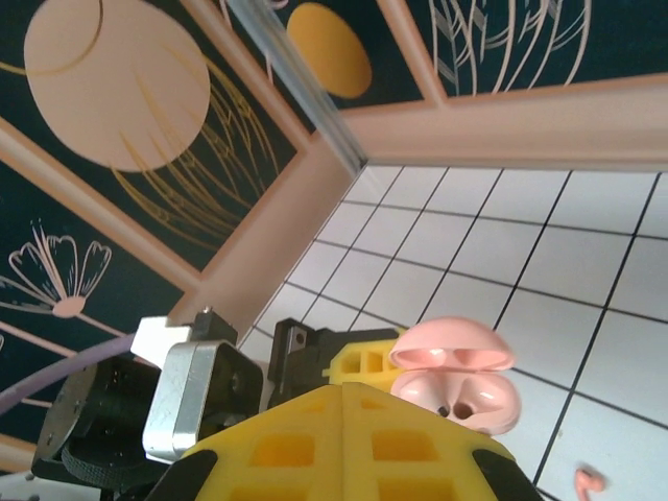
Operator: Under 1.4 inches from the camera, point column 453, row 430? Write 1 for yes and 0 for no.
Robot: 0
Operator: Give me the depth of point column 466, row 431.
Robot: About 2.7 inches.
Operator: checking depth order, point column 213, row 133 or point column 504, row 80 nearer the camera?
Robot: Point column 504, row 80.
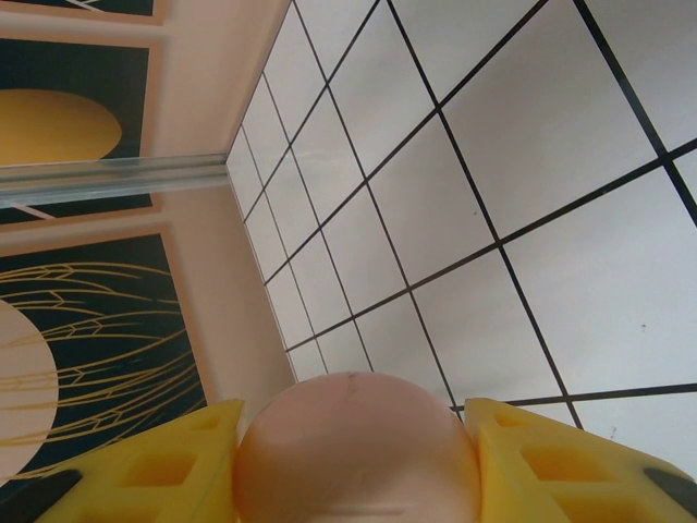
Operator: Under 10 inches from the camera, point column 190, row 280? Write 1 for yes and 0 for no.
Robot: 0
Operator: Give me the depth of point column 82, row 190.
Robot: About 23.9 inches.
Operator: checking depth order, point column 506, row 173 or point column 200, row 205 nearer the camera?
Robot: Point column 506, row 173.
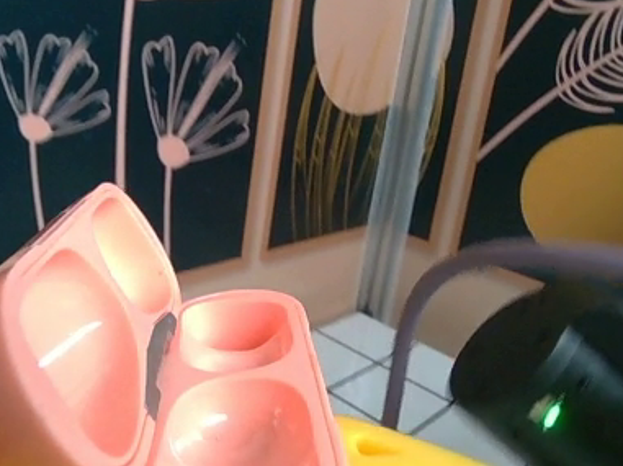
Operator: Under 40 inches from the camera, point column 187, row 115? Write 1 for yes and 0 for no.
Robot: 1
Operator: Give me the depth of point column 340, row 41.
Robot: About 30.0 inches.
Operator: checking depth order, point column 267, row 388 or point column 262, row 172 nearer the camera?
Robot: Point column 267, row 388.
